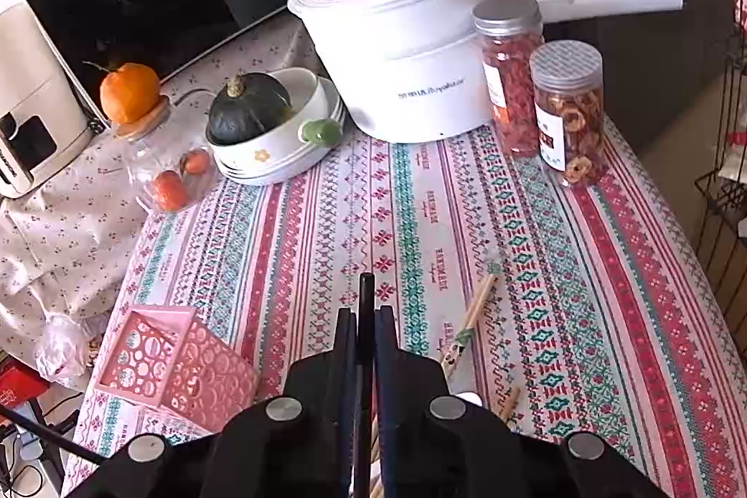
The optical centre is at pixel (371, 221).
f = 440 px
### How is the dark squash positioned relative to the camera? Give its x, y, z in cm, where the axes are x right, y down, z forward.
(-12.6, -12.2, 46.9)

